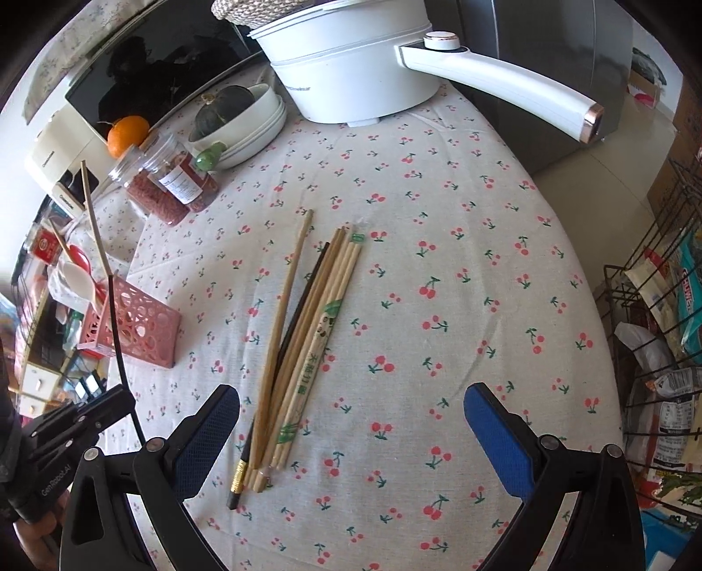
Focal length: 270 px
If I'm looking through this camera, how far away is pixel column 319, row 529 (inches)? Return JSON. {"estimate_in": 5.7}
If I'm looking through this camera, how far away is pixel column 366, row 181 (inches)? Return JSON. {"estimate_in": 9.9}
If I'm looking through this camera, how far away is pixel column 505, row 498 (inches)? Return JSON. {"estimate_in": 4.7}
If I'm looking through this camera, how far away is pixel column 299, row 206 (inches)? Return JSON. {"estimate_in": 10.5}
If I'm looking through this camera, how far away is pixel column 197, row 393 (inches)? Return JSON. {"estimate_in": 8.6}
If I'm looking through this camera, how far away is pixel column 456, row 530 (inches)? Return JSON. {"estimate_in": 4.7}
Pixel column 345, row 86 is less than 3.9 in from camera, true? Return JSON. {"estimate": false}
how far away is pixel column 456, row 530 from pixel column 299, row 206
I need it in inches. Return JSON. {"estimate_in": 12.4}
